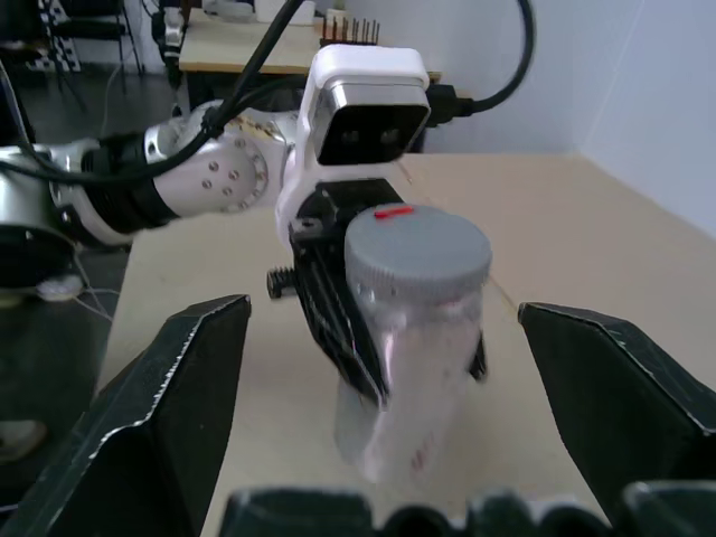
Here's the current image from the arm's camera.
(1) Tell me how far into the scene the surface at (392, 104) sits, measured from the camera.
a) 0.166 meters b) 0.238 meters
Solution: a
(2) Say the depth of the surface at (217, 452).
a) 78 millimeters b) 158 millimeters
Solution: a
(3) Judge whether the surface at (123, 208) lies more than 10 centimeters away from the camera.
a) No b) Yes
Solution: b
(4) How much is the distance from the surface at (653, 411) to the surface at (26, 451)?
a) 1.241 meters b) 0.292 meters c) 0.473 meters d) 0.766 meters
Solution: a
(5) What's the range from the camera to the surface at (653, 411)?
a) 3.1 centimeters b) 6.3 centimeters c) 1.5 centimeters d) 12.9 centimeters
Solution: b
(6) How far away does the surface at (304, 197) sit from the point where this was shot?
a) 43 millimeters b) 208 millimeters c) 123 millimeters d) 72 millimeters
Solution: b
